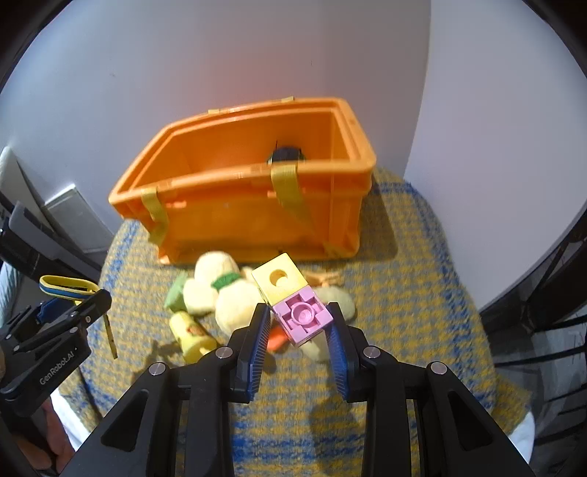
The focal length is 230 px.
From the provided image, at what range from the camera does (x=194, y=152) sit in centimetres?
35.1

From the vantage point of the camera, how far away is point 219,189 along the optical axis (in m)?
0.201

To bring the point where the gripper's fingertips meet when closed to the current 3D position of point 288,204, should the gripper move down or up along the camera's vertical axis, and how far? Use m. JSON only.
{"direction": "up", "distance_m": 0.071}

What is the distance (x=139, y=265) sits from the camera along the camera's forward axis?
305 mm

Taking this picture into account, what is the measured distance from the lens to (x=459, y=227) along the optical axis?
0.836 feet

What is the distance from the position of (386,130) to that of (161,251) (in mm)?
471

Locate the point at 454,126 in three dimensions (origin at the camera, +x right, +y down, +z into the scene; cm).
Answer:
(25.0, -17.5, 23.5)

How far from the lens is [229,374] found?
0.068 metres

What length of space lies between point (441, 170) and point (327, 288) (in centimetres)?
28.0

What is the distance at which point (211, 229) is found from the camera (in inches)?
10.24

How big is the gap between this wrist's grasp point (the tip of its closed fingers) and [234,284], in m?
0.103

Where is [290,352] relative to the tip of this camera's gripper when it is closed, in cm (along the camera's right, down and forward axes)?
(0.0, 7.5, 7.6)

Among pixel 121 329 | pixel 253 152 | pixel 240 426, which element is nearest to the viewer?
pixel 240 426

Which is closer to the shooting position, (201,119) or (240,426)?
(240,426)

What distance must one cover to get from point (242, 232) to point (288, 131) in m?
0.183

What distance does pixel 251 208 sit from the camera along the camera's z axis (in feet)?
0.745

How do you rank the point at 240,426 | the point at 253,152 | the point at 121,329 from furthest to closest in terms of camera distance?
the point at 253,152 → the point at 121,329 → the point at 240,426

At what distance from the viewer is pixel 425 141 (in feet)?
1.094

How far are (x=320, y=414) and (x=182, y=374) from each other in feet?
0.551

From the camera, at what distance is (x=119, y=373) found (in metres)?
0.195

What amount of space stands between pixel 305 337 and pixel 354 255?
195 mm

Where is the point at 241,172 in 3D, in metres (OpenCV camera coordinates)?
(-0.042, -0.062, 0.188)

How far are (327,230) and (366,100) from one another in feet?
0.972

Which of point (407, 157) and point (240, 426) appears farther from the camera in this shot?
point (407, 157)

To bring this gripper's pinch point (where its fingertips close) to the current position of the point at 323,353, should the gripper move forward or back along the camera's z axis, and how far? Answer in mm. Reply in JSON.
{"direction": "forward", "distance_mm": 67}

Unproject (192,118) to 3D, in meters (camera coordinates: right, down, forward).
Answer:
(-0.168, -0.214, 0.319)

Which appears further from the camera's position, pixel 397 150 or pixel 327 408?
pixel 397 150
